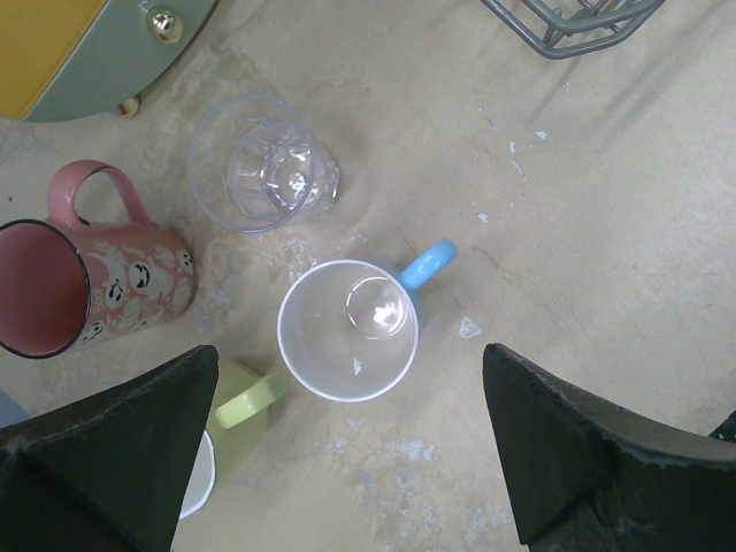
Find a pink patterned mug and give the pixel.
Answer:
[86,289]

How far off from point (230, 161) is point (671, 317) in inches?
13.76

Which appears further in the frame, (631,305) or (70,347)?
(631,305)

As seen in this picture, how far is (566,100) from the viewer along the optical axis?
1.038 ft

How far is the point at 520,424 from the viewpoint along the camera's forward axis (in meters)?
0.112

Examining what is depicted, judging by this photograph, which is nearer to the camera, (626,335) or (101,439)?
(101,439)

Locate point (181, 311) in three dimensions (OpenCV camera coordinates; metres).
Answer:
(-0.164, 0.026, 0.378)

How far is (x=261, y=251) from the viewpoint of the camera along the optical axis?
0.370 metres

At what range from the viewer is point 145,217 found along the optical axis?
0.348 m

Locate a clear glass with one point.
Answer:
(254, 161)

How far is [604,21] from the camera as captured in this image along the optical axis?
0.721 ft

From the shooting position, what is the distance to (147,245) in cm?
33.0

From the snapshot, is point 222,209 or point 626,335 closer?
point 222,209

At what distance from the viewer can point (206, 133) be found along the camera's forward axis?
30.3 centimetres

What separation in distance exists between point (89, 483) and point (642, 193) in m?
0.349

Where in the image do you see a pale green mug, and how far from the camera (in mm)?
(236, 415), 277 mm

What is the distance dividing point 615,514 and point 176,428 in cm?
10.1

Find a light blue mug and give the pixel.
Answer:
(347, 329)

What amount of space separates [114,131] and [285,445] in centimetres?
31.0

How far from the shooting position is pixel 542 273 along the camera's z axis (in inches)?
13.02

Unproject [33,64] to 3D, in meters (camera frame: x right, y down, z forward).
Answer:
(-0.206, -0.130, 0.268)
